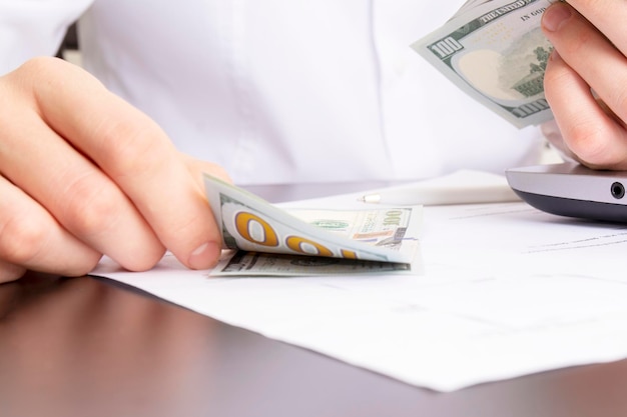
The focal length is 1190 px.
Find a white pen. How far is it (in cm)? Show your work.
Position in the image: (447, 190)
Opposite edges: (359, 198), (509, 186)
Size in the image = sqrt((509 - 359)**2 + (198 - 186)**2) = 150 px
True size ~ 7.7 cm
Distance = focal length * true size / size in the image = 1190 * 7.7 / 150 = 61.1 cm
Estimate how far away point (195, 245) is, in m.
0.43
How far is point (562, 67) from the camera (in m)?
0.52
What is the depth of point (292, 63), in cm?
84.4
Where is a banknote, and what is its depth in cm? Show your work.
Position in the image: (310, 236)
Opposite edges: (220, 228), (417, 244)
Size in the image = sqrt((417 - 220)**2 + (244 - 228)**2) = 198 px
True size ~ 6.9 cm
Distance = focal length * true size / size in the image = 1190 * 6.9 / 198 = 41.5 cm
